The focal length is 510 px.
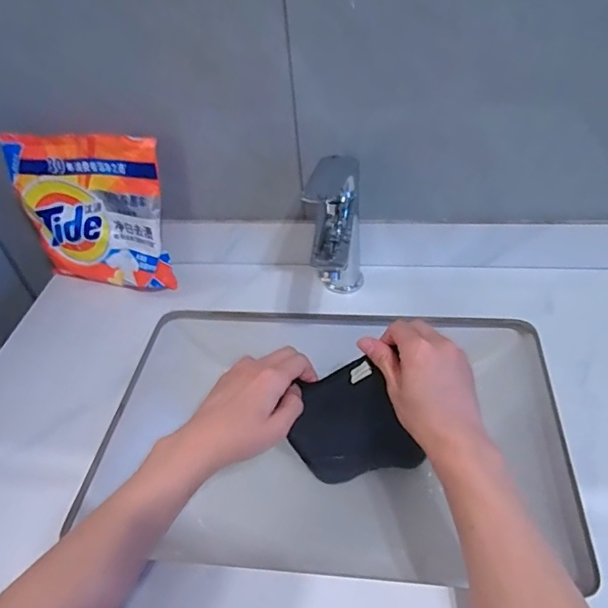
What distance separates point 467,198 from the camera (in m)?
0.597

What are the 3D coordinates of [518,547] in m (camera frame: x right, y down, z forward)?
(0.146, 0.166, 0.329)

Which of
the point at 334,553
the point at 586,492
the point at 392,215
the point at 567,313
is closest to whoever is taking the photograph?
the point at 586,492

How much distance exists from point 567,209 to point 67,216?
59.1 centimetres

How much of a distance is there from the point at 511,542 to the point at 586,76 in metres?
0.448

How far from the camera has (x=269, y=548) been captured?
508mm

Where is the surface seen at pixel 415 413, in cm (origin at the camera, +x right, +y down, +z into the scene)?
(9.4, 9.3, 42.1)

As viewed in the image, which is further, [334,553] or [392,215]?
[392,215]

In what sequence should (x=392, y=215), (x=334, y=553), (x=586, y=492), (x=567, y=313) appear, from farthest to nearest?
(x=392, y=215) → (x=567, y=313) → (x=334, y=553) → (x=586, y=492)

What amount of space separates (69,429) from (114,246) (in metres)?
0.239

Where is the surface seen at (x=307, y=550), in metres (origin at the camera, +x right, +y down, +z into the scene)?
(0.004, 0.256, 0.506)

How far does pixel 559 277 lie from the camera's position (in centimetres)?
61.3

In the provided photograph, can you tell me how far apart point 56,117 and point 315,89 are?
12.62 inches

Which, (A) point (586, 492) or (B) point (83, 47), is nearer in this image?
(A) point (586, 492)

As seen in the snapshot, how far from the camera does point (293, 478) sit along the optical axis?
575 millimetres

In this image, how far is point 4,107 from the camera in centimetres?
63.7

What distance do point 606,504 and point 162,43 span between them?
596 mm

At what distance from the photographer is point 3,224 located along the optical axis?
0.726 m

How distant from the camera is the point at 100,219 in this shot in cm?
63.3

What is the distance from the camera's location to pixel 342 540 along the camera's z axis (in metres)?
0.509

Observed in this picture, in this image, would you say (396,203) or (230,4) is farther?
(396,203)

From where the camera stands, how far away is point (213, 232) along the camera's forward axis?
67.5 cm

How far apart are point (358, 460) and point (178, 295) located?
30.6 centimetres
